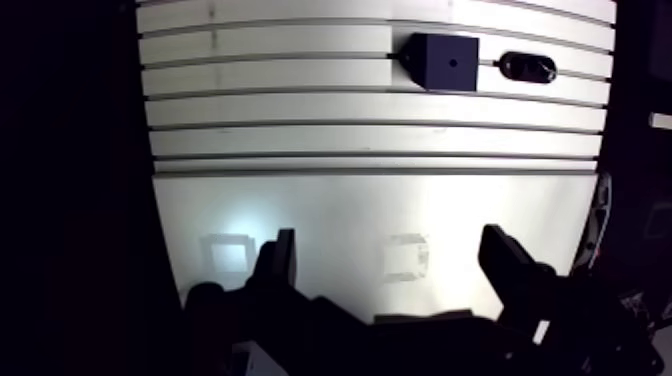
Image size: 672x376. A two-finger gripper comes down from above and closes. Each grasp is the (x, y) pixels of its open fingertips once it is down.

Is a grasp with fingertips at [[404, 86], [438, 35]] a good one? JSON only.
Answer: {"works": false, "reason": "finger_hits_object"}

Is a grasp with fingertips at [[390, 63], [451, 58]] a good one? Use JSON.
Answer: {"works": false, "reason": "finger_hits_object"}

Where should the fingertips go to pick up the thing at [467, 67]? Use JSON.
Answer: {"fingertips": [[437, 92], [440, 28]]}

